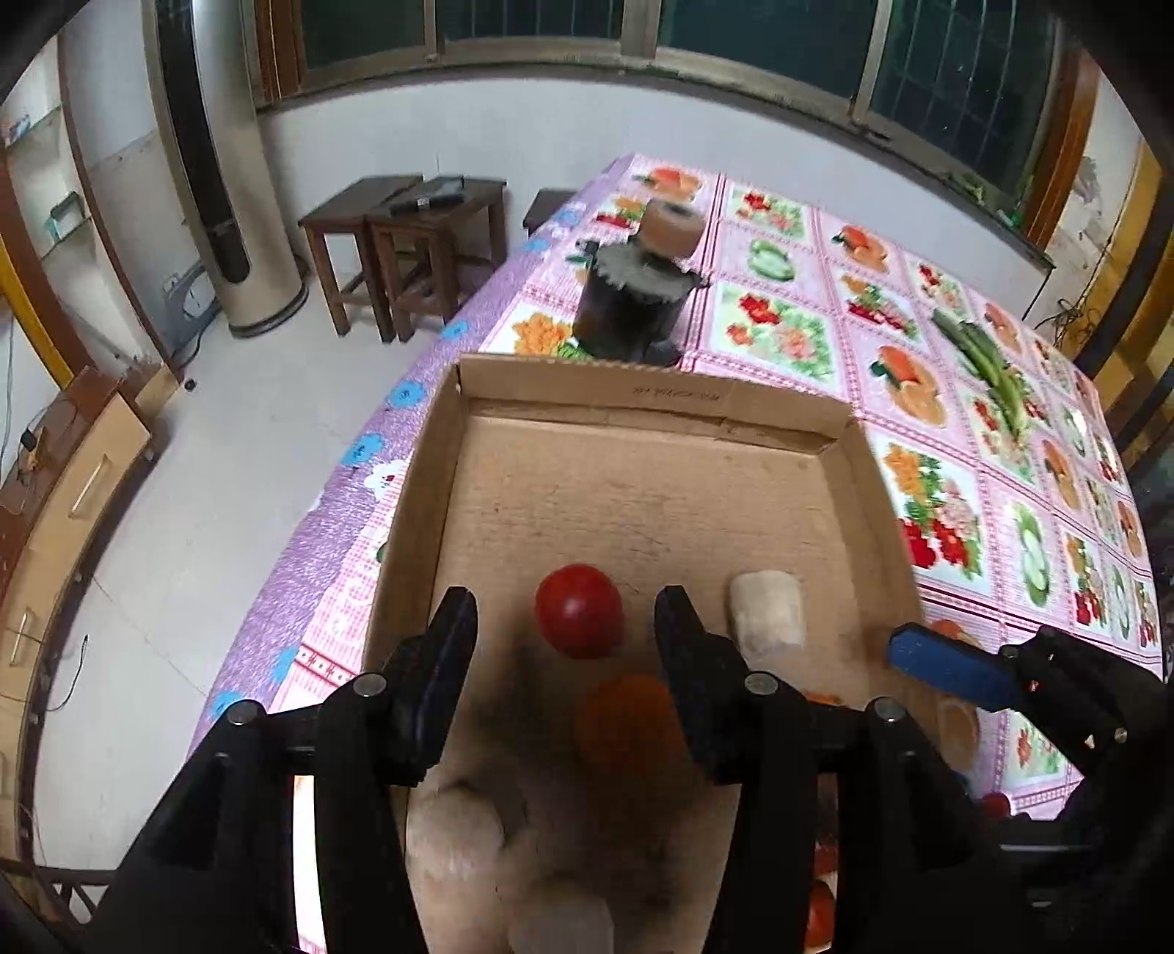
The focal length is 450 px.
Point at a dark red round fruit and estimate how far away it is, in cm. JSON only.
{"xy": [577, 601], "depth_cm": 14.5}
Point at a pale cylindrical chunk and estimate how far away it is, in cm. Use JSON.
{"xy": [454, 826], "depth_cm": 11.8}
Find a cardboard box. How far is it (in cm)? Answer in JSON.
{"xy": [658, 478], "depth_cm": 20.7}
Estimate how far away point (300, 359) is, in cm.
135.2
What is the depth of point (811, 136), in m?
0.784
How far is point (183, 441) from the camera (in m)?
1.133
